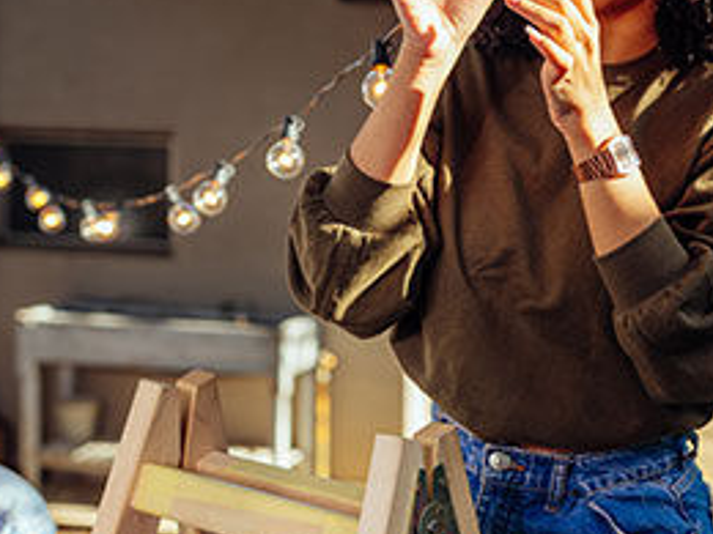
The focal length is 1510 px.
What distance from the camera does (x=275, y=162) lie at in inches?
74.9

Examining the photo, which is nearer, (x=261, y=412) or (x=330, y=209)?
(x=330, y=209)

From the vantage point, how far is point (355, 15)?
6.50m

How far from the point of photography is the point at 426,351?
163 cm

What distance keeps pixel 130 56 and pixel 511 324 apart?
18.4 ft

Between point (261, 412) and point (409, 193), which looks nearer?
point (409, 193)

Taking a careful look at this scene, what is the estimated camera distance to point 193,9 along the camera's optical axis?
684cm

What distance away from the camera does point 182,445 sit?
1.76 m

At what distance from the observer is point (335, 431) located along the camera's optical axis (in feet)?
21.8

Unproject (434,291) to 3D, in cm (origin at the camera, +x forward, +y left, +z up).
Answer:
(161, -8, -3)

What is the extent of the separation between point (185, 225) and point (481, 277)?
62cm

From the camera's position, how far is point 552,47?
54.4 inches

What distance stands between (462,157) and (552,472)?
0.36 metres

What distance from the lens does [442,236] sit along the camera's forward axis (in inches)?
63.8

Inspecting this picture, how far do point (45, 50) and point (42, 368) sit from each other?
1.47 metres

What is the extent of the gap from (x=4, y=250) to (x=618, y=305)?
6.15 metres

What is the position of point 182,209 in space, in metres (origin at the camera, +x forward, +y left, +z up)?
(2.14, 0.24, 0.08)

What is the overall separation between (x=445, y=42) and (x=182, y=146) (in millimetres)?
5474

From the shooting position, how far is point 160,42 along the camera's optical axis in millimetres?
6897

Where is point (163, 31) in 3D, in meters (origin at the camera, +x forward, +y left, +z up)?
(6.89, 0.87, 1.07)

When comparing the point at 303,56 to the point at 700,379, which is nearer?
the point at 700,379
